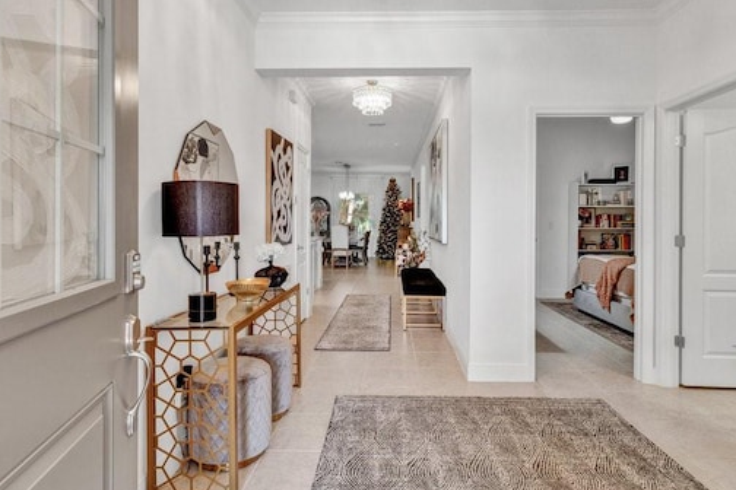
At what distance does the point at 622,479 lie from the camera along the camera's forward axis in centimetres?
220

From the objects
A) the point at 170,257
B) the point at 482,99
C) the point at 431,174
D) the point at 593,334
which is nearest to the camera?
the point at 170,257

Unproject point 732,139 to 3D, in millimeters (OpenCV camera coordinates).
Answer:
(2662, -778, 3247)

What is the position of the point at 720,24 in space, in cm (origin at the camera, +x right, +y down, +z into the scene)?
(219, -138, 274)

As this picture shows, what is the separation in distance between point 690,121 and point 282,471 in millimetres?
3595

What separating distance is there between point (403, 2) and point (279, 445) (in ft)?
9.92

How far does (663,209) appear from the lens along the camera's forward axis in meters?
3.33

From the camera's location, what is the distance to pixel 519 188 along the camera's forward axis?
344cm

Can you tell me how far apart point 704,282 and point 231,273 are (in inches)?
134

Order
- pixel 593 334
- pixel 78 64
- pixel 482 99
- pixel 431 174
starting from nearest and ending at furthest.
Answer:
1. pixel 78 64
2. pixel 482 99
3. pixel 593 334
4. pixel 431 174

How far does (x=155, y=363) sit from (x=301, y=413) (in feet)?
3.82

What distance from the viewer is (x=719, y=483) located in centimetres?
218

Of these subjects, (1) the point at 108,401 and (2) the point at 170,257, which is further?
(2) the point at 170,257

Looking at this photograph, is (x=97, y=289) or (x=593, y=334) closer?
(x=97, y=289)

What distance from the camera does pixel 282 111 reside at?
14.4 ft

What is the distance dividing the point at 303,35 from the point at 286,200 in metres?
1.57

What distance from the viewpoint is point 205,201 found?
1.98 meters

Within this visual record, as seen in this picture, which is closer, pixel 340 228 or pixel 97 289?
pixel 97 289

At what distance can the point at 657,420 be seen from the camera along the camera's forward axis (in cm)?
285

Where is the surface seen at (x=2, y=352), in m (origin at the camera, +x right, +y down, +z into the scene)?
(-0.51, 0.15, 0.65)

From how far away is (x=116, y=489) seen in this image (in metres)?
1.03

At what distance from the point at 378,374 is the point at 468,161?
185 cm

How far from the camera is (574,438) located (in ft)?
8.53
